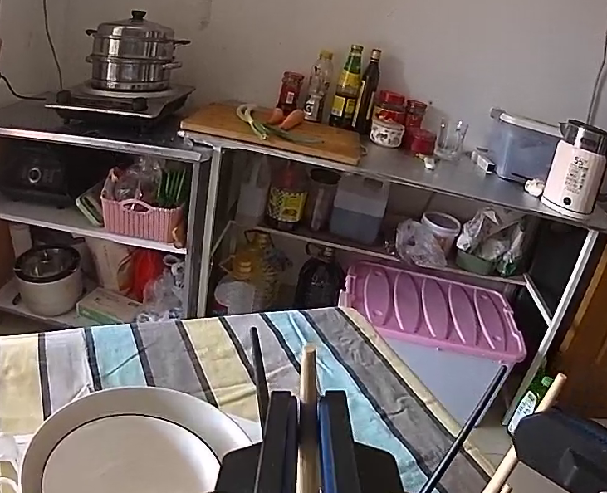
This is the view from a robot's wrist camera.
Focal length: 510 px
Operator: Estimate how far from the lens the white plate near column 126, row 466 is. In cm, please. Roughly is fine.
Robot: Roughly 30 centimeters from the viewpoint.
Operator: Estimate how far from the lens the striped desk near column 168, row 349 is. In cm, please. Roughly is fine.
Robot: Roughly 51 centimeters from the viewpoint.
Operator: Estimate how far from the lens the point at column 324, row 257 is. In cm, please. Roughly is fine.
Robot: Roughly 168 centimeters from the viewpoint.
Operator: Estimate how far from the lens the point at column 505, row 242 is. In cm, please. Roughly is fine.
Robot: Roughly 155 centimeters from the viewpoint.
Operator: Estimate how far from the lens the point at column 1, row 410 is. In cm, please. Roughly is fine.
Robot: Roughly 38 centimeters from the viewpoint.
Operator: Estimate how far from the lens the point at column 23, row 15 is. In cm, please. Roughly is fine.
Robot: Roughly 127 centimeters from the viewpoint.
